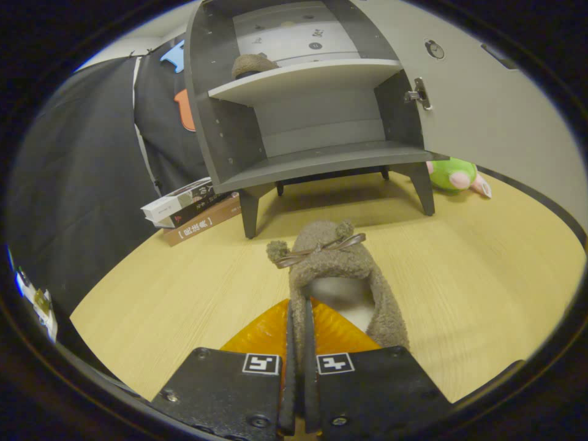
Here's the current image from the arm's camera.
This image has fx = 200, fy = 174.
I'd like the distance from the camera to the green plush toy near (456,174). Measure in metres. Depth: 0.303 meters.
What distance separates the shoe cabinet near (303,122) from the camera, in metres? Close to 0.473 meters.
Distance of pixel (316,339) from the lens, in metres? I'd estimate 0.090 meters.
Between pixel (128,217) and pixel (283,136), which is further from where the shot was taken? Farther: pixel (128,217)
